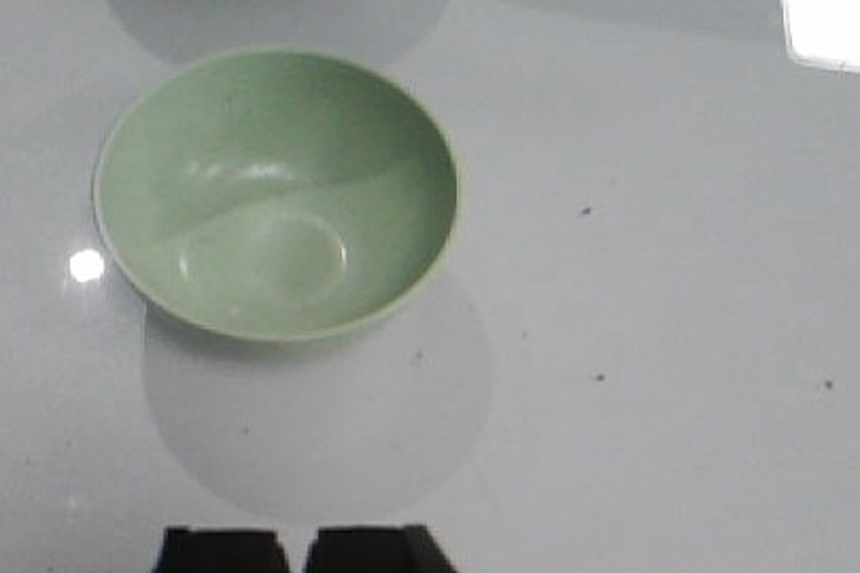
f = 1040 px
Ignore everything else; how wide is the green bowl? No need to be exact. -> 133 millimetres or so.
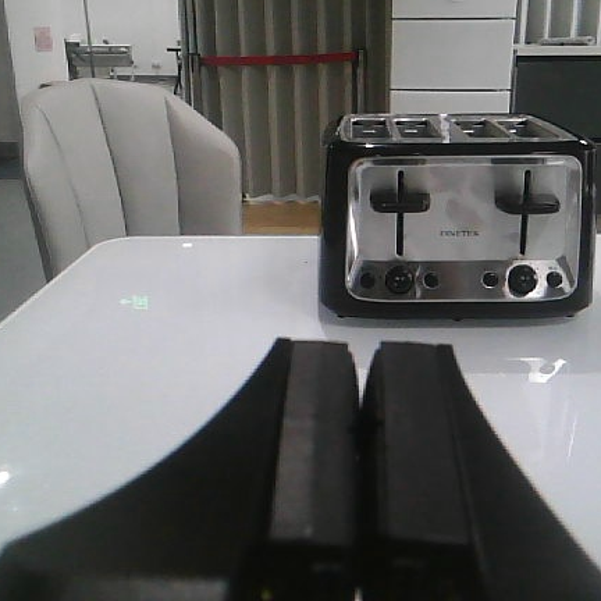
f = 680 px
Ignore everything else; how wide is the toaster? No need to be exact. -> 252 millimetres or so.
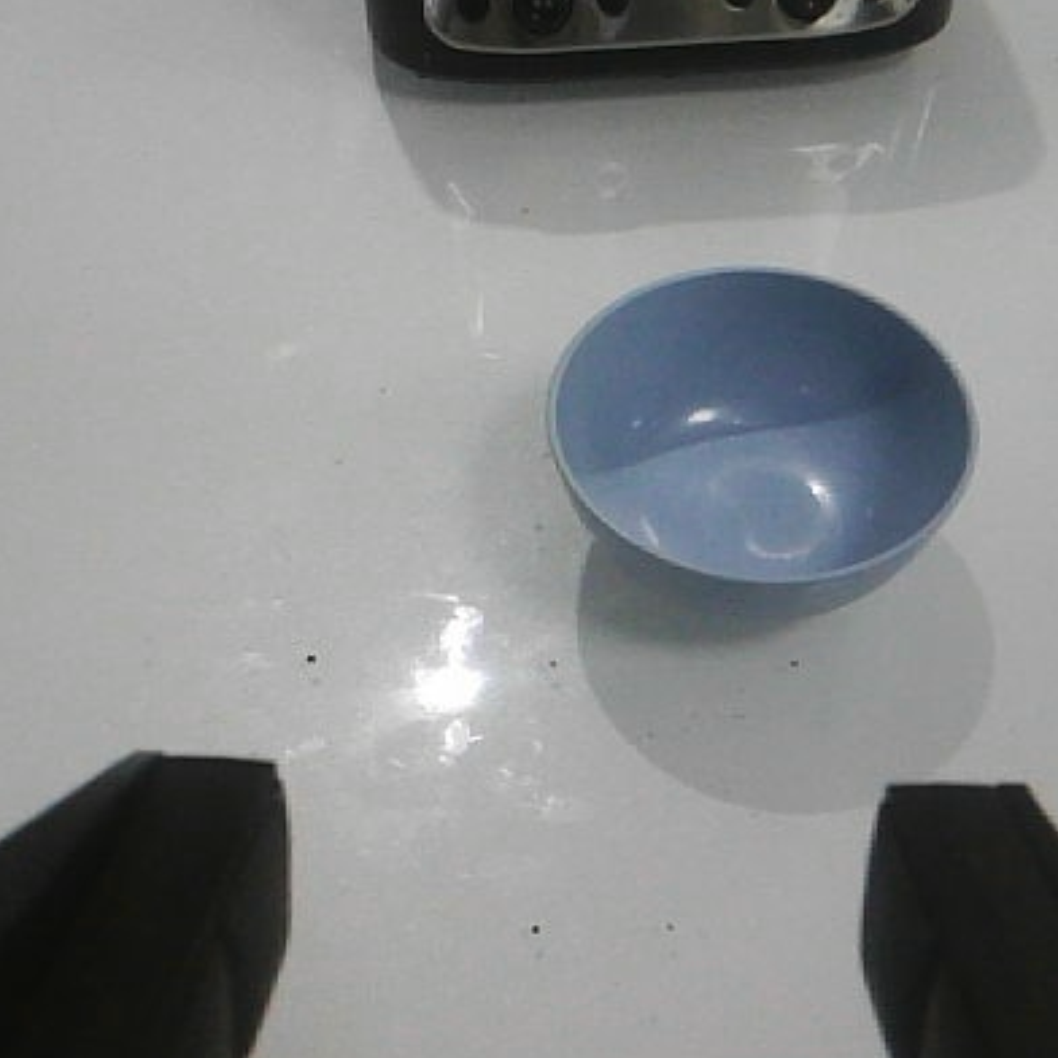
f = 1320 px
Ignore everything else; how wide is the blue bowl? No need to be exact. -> 130 millimetres or so.
